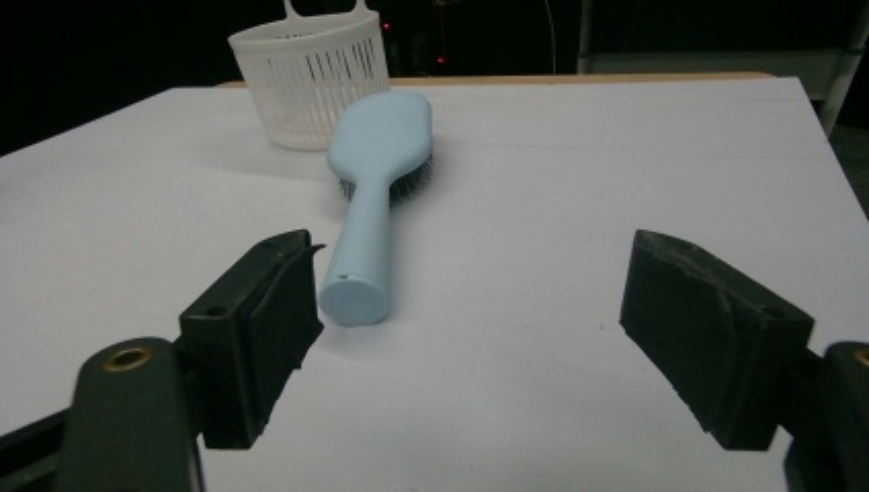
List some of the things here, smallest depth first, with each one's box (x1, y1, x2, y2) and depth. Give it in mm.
light blue hairbrush: [320, 90, 432, 326]; 287 mm
white plastic basket: [230, 0, 389, 150]; 346 mm

